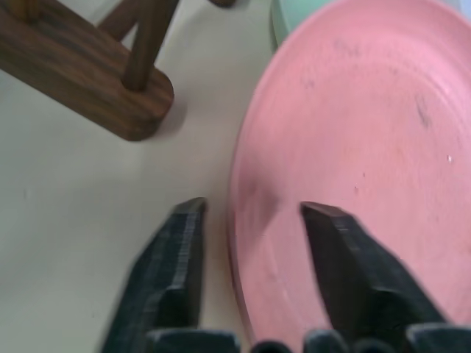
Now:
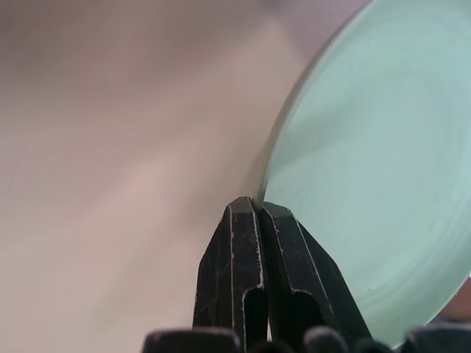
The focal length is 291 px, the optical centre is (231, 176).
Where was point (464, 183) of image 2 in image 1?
out of view
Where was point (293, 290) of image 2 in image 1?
on the gripper
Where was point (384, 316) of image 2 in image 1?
out of view
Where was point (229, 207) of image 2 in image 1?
on the gripper
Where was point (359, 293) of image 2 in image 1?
out of view
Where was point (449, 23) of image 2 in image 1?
out of view
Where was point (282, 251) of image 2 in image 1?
on the gripper
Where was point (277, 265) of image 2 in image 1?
on the gripper
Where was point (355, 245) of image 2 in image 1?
out of view
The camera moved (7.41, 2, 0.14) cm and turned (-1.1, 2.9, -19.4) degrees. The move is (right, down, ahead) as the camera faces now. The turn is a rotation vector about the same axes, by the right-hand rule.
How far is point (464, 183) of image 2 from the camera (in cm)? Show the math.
In image 1: out of view, so can't triangulate
Depth ≈ 17.0 cm
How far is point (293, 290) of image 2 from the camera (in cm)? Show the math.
In image 1: it moves with the camera, so can't triangulate
Depth ≈ 6.0 cm
